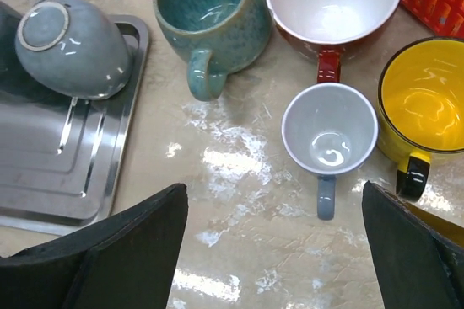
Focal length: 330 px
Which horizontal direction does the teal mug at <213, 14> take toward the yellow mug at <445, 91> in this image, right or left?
right
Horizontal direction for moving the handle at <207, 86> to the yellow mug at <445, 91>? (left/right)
right
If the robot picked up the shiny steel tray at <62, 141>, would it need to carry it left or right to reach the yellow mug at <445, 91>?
right
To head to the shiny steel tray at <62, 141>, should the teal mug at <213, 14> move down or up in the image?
down
